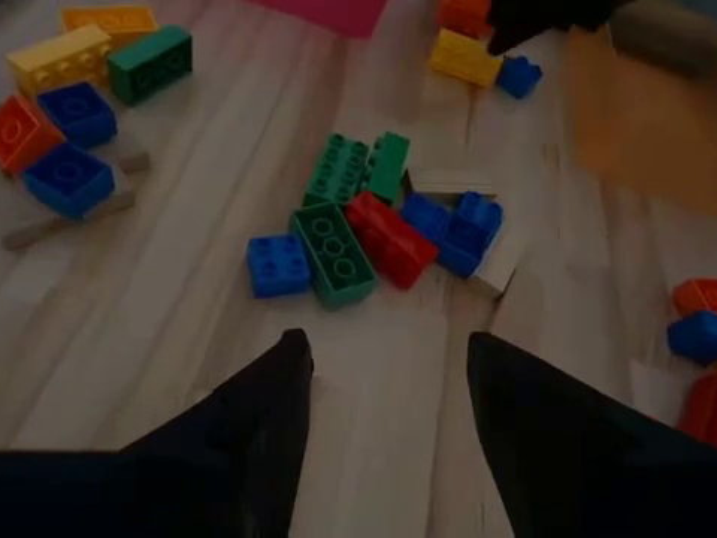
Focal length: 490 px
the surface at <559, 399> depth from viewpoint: 7.3 cm
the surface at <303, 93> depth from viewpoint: 40.4 cm
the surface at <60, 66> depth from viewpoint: 31.2 cm
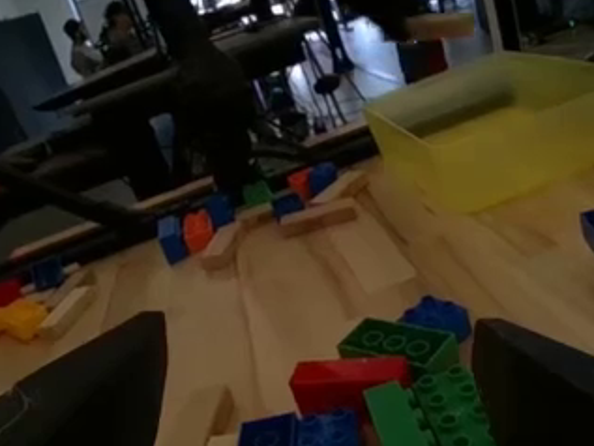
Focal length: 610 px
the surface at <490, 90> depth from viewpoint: 75.6 cm
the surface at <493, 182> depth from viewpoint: 52.0 cm
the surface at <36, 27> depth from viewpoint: 471.1 cm
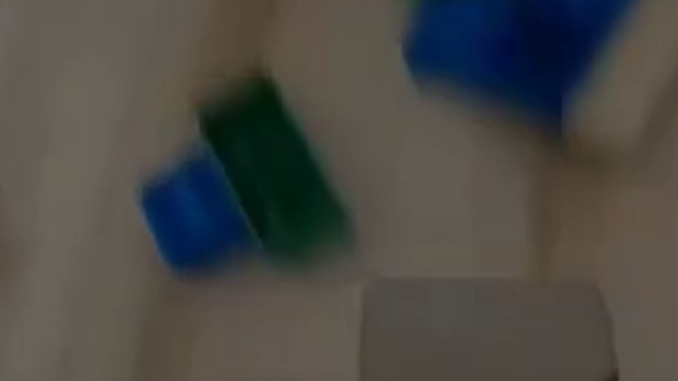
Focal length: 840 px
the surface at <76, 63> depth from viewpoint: 36.7 cm
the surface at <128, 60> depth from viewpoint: 36.0 cm
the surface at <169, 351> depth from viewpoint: 30.3 cm
